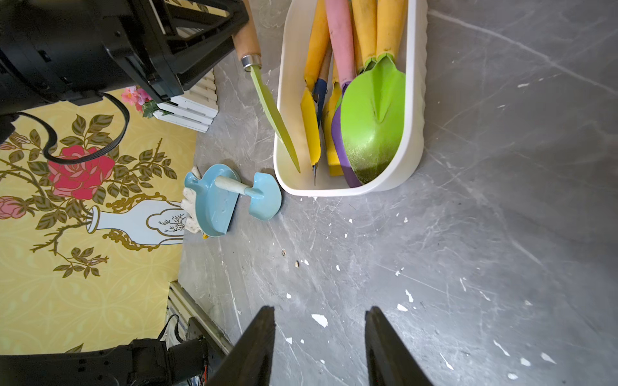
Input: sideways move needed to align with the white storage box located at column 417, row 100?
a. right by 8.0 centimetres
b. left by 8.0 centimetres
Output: a
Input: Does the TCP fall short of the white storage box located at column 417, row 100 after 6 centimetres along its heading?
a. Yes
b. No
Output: a
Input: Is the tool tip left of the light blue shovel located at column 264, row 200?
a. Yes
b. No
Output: b
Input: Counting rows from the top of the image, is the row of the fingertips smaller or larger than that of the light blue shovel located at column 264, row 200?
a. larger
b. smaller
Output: a
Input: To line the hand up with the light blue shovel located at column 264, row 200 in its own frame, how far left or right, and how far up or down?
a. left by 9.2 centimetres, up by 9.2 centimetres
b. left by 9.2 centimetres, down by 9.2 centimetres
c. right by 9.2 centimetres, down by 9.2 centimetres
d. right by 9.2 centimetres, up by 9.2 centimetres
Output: b
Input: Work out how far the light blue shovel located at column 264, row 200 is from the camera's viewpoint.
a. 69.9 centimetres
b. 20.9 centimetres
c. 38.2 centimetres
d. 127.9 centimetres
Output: c
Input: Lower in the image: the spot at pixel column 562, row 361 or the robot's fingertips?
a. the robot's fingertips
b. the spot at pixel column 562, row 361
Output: b
